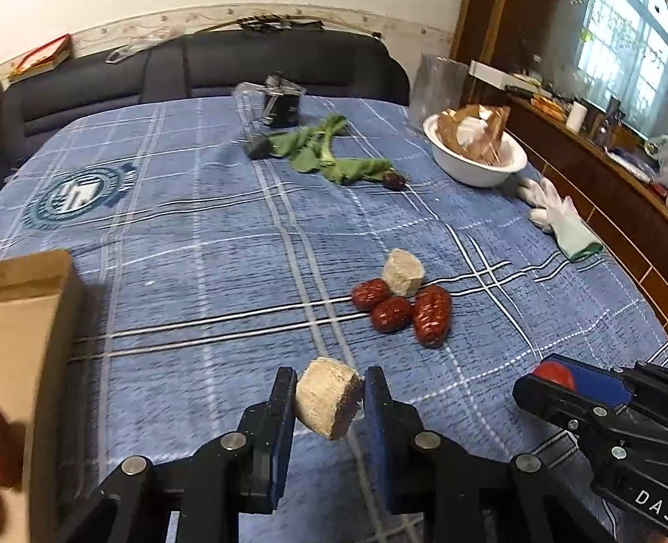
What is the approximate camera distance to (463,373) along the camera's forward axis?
20.1 cm

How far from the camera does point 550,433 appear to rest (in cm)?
17.0

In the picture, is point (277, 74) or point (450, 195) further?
point (277, 74)

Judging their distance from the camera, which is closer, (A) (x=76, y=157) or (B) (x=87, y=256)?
(B) (x=87, y=256)

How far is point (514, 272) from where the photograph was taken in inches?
10.66

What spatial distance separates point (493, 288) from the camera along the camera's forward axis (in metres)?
0.26

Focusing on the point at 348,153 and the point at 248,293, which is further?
the point at 348,153

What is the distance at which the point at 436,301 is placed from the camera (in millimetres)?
214

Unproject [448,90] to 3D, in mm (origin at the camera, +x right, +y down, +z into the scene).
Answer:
(182, -291, 454)

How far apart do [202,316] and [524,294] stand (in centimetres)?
26.2

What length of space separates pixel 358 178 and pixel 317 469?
30.5 centimetres

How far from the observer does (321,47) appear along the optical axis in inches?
42.65

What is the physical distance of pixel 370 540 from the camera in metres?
0.12

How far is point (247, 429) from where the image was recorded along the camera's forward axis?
82mm

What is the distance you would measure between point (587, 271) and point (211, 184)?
0.44 metres

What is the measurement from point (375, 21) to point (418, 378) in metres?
1.56

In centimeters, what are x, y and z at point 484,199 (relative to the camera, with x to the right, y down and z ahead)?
(19.0, -9.3, 38.4)

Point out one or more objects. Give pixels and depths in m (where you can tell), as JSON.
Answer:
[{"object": "box", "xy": [8, 315]}, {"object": "cloth", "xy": [203, 261], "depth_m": 0.241}]
